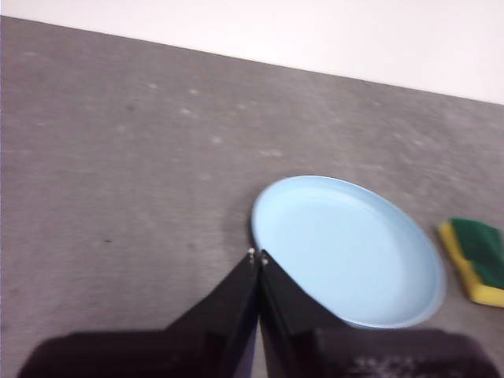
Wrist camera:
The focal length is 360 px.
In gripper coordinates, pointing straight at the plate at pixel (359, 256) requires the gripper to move down.
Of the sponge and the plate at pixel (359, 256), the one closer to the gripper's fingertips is the plate.
